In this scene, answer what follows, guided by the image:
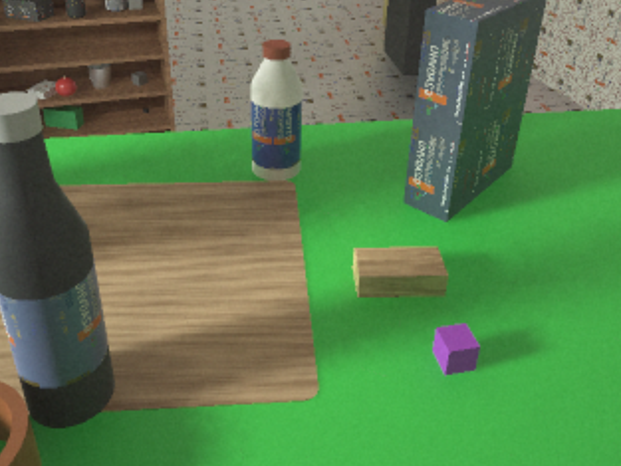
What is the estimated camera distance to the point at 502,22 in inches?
22.47

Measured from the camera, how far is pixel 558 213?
681 millimetres

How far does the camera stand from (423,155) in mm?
639

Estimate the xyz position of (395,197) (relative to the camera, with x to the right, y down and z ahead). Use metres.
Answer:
(0.096, -0.040, 0.697)

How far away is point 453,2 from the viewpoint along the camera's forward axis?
0.576 m

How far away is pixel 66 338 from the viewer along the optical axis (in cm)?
41.1

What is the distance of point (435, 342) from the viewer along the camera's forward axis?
1.674ft

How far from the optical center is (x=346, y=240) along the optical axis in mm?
631

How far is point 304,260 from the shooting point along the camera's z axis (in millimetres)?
605

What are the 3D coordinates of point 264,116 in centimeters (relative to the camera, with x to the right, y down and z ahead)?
(-4.9, -12.7, 66.9)

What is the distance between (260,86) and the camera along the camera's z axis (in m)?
0.655
